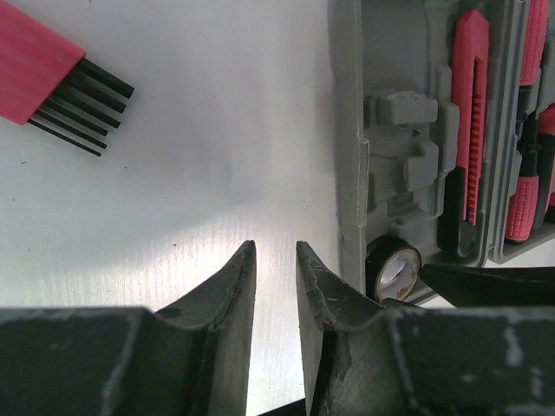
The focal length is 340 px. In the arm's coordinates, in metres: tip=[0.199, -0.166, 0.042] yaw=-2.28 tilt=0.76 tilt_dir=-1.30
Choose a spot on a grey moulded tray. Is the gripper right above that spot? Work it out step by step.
Grey moulded tray: at (390, 45)
Going straight down, the gripper lands at: (245, 229)
Offset right in the picture ≈ 0.087 m
Offset up in the picture ≈ 0.095 m
Picture right, in the arm's axes = (cos(yaw), sin(yaw)) = (cos(-2.28), sin(-2.28)) = (-0.651, -0.759)
Picture up, in the arm's axes = (-sin(yaw), cos(yaw)) = (0.759, -0.651)
Move = offset right × picture right + offset up × picture up = 0.087 × (-0.651, -0.759) + 0.095 × (0.759, -0.651) = (0.015, -0.128) m
New position = tip + move = (0.199, -0.166) + (0.015, -0.128) = (0.214, -0.294) m
Distance to move = √(0.015² + (-0.128)²) = 0.129 m
Lined up (within 0.02 m)? 0.129 ≥ 0.02, so no
